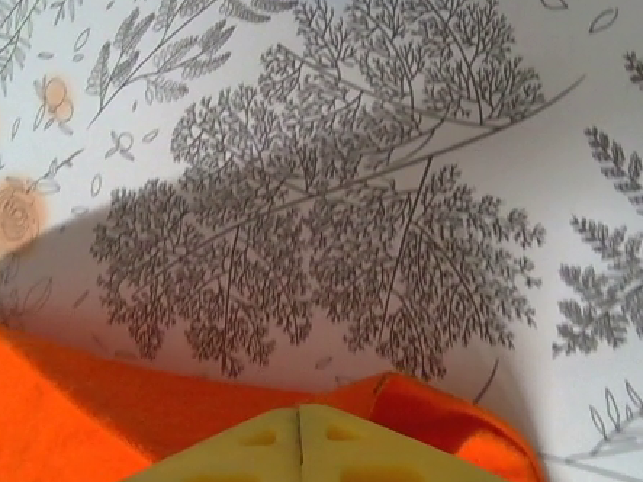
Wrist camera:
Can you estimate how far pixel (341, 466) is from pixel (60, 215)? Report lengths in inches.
6.5 inches

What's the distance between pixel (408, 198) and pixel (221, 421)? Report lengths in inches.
3.4 inches

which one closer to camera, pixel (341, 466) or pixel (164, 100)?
pixel (341, 466)

